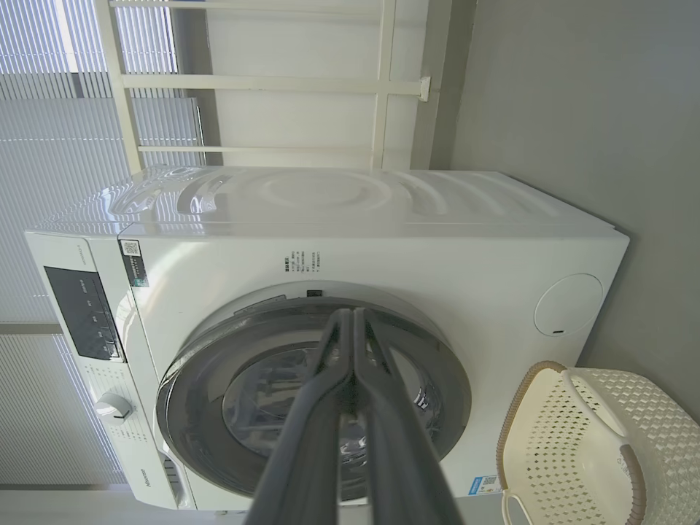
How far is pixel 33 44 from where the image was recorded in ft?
3.231

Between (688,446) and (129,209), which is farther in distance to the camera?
(129,209)

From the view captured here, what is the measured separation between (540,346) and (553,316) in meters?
0.050

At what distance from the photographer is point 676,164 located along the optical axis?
41.3cm

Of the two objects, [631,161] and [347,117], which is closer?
[631,161]

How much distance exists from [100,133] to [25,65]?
273 millimetres

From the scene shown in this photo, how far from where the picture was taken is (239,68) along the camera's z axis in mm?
993

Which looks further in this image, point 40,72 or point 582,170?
point 40,72

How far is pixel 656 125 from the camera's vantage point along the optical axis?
436 millimetres

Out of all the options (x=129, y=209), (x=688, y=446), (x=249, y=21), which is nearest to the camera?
(x=688, y=446)

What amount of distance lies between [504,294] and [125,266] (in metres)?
0.464

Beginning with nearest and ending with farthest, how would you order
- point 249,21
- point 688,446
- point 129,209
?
point 688,446 < point 129,209 < point 249,21

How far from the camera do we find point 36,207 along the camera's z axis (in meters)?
1.174

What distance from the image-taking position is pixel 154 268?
1.379 feet

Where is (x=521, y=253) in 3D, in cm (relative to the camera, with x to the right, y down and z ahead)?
(20.4, -1.1, 43.2)

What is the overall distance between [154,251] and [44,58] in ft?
3.548

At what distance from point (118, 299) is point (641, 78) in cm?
72.2

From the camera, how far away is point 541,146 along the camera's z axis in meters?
0.675

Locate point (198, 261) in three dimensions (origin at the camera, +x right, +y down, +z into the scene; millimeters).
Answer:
(-179, -1, 418)

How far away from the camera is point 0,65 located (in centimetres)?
99.6

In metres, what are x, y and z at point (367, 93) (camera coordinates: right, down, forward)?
(0.051, -0.489, 1.036)

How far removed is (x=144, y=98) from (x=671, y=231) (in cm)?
122.3

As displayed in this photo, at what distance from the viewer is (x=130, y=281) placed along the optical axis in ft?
1.403
